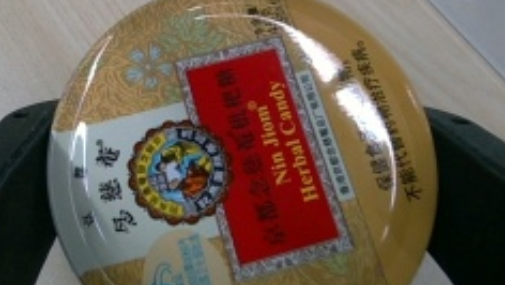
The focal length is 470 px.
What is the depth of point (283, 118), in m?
0.074
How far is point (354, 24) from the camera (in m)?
0.079
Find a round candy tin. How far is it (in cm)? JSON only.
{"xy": [245, 185], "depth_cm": 7.1}
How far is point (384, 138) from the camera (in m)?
0.073
